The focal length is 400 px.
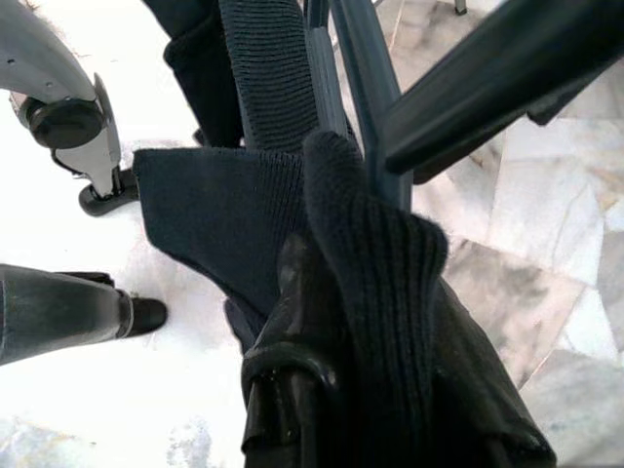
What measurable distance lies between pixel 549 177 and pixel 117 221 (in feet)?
3.347

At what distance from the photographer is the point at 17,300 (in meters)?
0.307

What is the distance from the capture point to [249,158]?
11.3 centimetres

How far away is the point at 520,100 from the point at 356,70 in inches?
1.25

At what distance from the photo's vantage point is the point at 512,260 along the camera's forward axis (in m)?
0.939

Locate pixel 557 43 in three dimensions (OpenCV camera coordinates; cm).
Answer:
(3.4, -2.6, 5.4)

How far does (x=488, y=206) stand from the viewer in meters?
0.956

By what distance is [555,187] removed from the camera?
0.996 meters

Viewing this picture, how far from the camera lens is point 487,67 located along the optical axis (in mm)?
62

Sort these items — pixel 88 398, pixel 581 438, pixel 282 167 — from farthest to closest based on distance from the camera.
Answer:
pixel 581 438
pixel 88 398
pixel 282 167

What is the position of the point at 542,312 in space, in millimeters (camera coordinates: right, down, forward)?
(541, 195, 927)

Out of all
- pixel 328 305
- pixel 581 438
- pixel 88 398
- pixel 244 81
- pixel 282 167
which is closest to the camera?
pixel 328 305

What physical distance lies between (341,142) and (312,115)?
0.186 ft

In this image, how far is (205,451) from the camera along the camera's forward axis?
2.416 feet

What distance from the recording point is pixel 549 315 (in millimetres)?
929

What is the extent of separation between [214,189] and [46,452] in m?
0.823

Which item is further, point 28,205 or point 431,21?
point 431,21

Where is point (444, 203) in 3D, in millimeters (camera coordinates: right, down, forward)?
(311, -63, 938)

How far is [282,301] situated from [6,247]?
2.878ft

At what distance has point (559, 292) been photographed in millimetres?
944

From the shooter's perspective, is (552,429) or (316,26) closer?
(316,26)

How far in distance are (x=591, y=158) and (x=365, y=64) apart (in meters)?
1.204

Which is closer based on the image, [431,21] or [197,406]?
[197,406]
